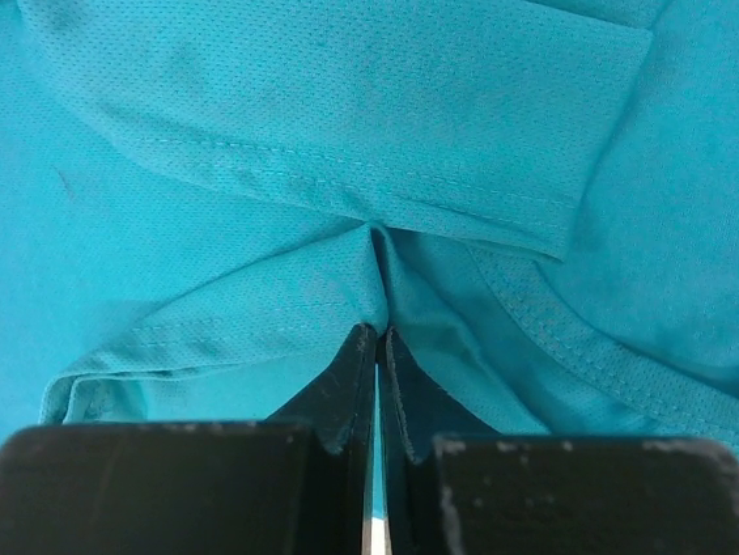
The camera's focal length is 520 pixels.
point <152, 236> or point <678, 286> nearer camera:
point <678, 286>
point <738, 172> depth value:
0.117 m
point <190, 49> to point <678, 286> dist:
0.137 m
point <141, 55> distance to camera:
0.127 m
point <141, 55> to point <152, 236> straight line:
0.064 m
